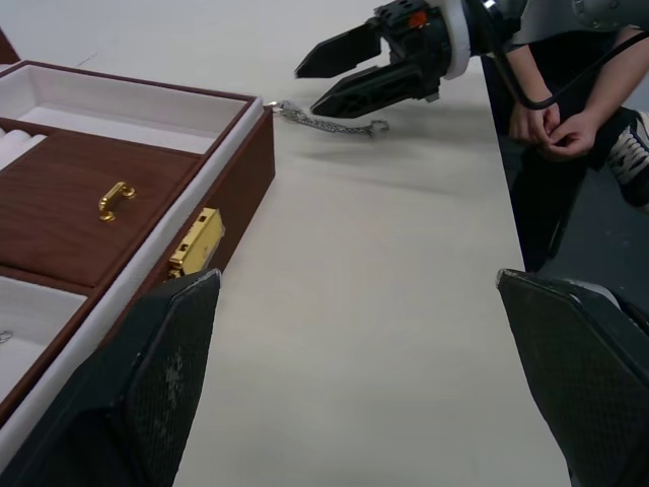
**Is the gold clasp at (196, 240) less than 10 inches from the camera? Yes or no?**
Yes

**Give me the depth of the spot at (8, 263). No need to be exact.**
5 inches

**I need the actual distance from the spot at (37, 106) to the spot at (444, 146), not the on-screen one. No need to be exact.**
11 inches

**Is the spot at (91, 188) located more distant from the camera compared to the spot at (157, 449)? Yes or no?**
Yes

**What distance separates the spot at (37, 106) from the camera? No need to be exact.**
10 inches

**the depth at the spot at (444, 146)? No need to be exact.**
12 inches

**Distance of the spot at (484, 190) from the lens? No need to be exact.**
11 inches

**Checking: how far is the spot at (500, 251) from my camera right now? No need to be exact.**
9 inches

